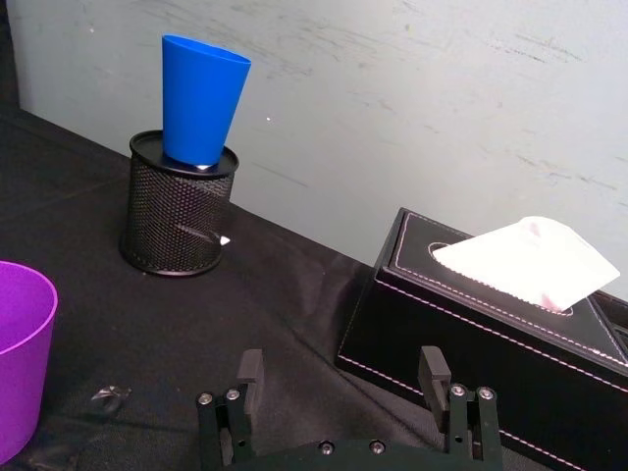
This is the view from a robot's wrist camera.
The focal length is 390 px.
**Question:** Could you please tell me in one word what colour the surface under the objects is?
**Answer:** Black

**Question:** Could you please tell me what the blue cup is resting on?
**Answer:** The black mesh holder

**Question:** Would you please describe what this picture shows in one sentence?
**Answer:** A robot gripper faces a dark cloth-like surface holding a black tissue box, a purple cup, and a black mesh holder with a blue cup on top, with a pale grey panel behind them.

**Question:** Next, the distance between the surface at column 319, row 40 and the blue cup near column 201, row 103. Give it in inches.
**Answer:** Around 16.6 in

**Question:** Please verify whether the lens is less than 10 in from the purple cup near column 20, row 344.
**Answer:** Yes

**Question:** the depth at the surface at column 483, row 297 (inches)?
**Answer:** Around 10.2 in

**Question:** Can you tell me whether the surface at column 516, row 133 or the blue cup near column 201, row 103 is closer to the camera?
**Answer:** The blue cup near column 201, row 103

